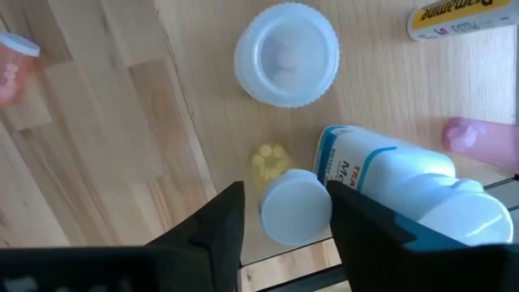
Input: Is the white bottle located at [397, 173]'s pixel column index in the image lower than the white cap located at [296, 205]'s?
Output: no
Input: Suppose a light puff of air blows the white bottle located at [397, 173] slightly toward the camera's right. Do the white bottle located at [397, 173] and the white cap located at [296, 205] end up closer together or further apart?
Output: further apart
